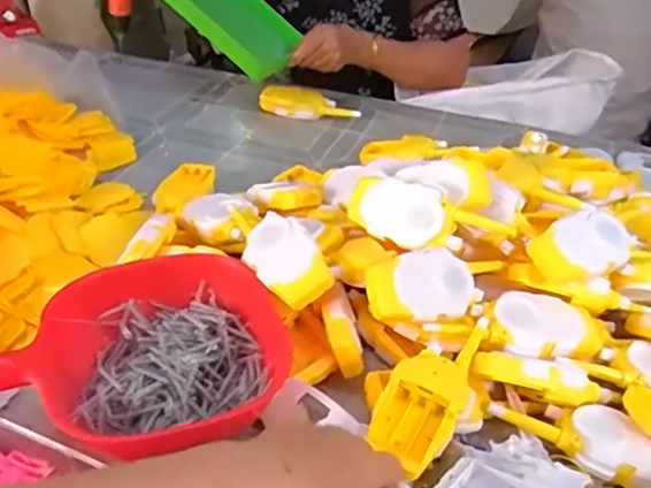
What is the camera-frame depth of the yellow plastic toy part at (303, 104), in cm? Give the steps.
Opposite edges: (258, 96), (361, 113)
True span across the view ~ 17.7 cm
Apparent span = sqrt((361 - 258)**2 + (113 - 96)**2) = 104 px
Focal length ~ 640 px
Depth = focal length * true span / apparent span = 640 * 17.7 / 104 = 108.9 cm
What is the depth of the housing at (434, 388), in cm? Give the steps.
Opposite edges: (487, 318), (405, 475)
True span across the view ~ 15.1 cm
Apparent span = sqrt((487 - 405)**2 + (475 - 318)**2) = 177 px
Depth = focal length * true span / apparent span = 640 * 15.1 / 177 = 54.6 cm
